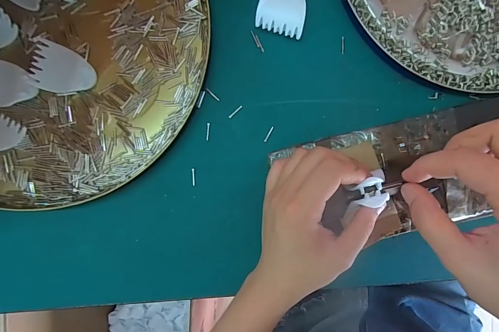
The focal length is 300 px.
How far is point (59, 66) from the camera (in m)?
0.26
